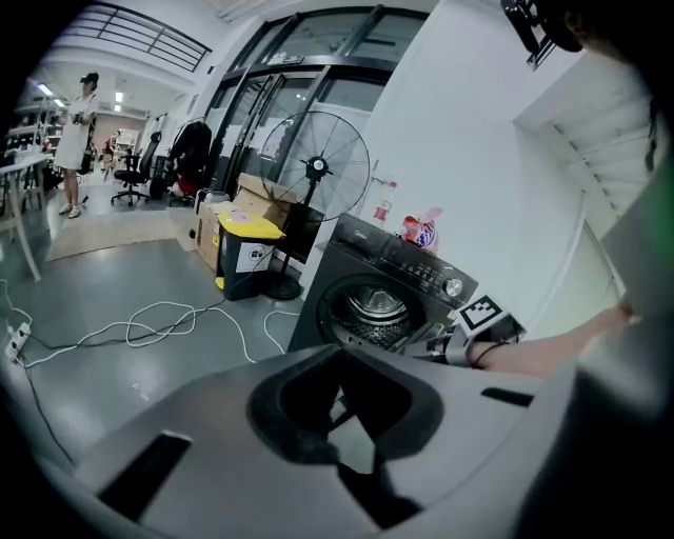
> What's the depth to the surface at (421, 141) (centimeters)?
98.9 centimeters
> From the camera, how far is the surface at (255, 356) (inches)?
29.9 inches
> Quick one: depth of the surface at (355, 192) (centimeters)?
124.9 centimeters
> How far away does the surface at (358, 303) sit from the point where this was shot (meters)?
1.019 meters
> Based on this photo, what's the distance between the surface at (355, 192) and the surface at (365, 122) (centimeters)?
88.8 centimeters
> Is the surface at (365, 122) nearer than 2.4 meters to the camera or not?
yes
